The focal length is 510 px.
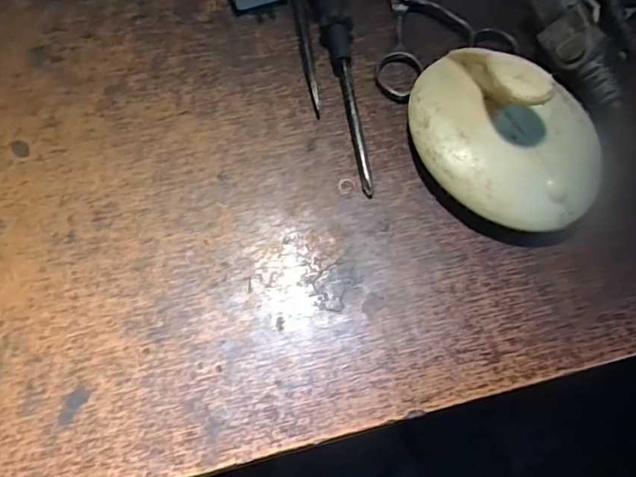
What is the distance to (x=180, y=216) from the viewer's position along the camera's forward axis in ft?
0.72

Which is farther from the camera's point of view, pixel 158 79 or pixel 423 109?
pixel 158 79

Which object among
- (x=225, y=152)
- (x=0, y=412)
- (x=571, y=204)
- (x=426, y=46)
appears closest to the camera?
(x=0, y=412)

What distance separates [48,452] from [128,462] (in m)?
0.03

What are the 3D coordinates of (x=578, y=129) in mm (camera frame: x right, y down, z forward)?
(111, -46, 218)

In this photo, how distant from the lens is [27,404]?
187mm

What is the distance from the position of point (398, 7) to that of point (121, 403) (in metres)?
0.23

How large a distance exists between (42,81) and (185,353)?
0.504 ft

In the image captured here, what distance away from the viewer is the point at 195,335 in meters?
0.20

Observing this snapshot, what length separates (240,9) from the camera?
264mm

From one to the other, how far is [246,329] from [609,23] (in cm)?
23.7

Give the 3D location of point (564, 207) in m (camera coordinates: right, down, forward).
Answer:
(0.099, -0.012, 0.205)

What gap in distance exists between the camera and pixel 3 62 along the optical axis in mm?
251

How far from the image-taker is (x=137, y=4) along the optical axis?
267 mm

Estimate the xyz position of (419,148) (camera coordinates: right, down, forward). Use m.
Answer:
(0.044, -0.039, 0.221)

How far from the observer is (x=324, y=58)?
0.26m

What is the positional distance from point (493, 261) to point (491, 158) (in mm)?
43

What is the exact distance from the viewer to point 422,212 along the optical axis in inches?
8.75

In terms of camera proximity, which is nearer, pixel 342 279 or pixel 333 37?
pixel 342 279

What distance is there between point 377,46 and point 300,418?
0.18 metres

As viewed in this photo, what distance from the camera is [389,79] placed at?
0.820ft

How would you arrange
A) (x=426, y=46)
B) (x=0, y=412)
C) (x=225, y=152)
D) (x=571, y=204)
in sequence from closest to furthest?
1. (x=0, y=412)
2. (x=571, y=204)
3. (x=225, y=152)
4. (x=426, y=46)

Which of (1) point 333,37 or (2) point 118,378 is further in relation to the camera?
(1) point 333,37
